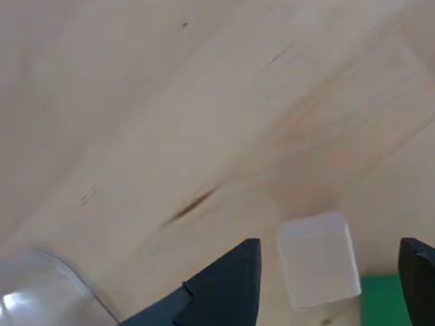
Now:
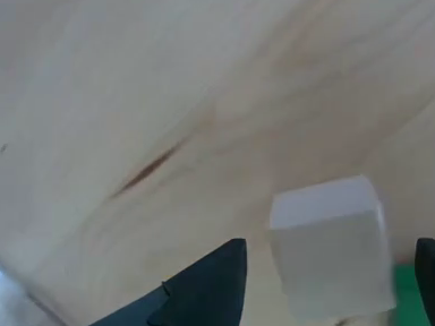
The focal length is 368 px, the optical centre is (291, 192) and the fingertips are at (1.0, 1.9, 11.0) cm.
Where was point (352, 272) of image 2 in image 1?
[330, 272]
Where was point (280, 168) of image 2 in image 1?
[282, 205]
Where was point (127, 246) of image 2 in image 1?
[172, 260]
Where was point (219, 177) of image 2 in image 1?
[240, 211]
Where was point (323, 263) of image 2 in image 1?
[310, 265]
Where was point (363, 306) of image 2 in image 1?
[337, 292]
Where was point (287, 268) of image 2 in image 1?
[286, 269]
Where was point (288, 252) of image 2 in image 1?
[287, 257]
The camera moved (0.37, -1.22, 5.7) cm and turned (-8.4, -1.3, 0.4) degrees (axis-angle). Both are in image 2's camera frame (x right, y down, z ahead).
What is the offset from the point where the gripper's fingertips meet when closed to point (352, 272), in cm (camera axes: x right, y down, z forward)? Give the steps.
Match in image 1: (330, 272)
Lens distortion: small
With the camera's turn undone = (330, 272) rotated by (8.4, 1.3, -0.4) degrees = (338, 217)
Parallax in y = 217 − 272 = -55 px
Pixels from centre = 217 − 192 = 25 px
Depth = (focal length × move down − pixels from centre × move ahead) / parallax = (368 × (-1.22) − 25 × 5.7) / (-55) = (-448.96 − 142.5) / (-55) = -591.46 / (-55) = 10.8 cm
Right of the camera = (x − centre x) × depth / focal length = (352 − 291) × 10.8 / 368 = 1.8 cm
Down from the camera = (y − centre y) × depth / focal length = (272 − 192) × 10.8 / 368 = 2.3 cm
From the fingertips = (right, down, depth) − fingertips = (1.8, 2.3, 10.8) − (1.0, 1.9, 11.0) = (0.8, 0.4, -0.2) cm
Between the fingers? yes
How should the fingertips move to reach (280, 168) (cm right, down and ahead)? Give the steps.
Match in image 1: (282, 205)
Lens distortion: small
With the camera's turn undone = (282, 205) rotated by (8.4, 1.3, -0.4) degrees = (290, 151)
Parallax in y = 151 − 168 = -17 px
Pixels from centre = 151 − 192 = -41 px
Depth = (focal length × move down − pixels from centre × move ahead) / parallax = (368 × (-1.22) − (-41) × 5.7) / (-17) = (-448.96 − (-233.7)) / (-17) = -215.26 / (-17) = 12.7 cm
Right of the camera = (x − centre x) × depth / focal length = (280 − 291) × 12.7 / 368 = -0.4 cm
Down from the camera = (y − centre y) × depth / focal length = (168 − 192) × 12.7 / 368 = -0.8 cm
From the fingertips = (right, down, depth) − fingertips = (-0.4, -0.8, 12.7) − (1.0, 1.9, 11.0) = (-1.4, -2.7, 1.7) cm
Between the fingers? no
